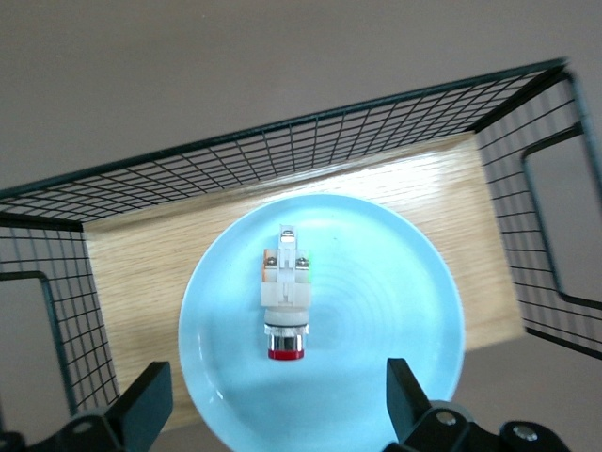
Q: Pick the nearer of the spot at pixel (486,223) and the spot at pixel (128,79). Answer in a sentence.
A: For the spot at pixel (486,223) versus the spot at pixel (128,79), closer to the camera is the spot at pixel (486,223).
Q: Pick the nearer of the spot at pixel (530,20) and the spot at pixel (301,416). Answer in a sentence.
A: For the spot at pixel (530,20) versus the spot at pixel (301,416), closer to the camera is the spot at pixel (301,416).
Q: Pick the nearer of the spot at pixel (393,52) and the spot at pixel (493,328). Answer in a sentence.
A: For the spot at pixel (393,52) versus the spot at pixel (493,328), closer to the camera is the spot at pixel (493,328).
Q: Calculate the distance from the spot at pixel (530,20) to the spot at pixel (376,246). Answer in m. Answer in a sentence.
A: The direct distance between the spot at pixel (530,20) and the spot at pixel (376,246) works out to 0.401 m.
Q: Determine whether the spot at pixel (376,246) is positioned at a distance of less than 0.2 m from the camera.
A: no
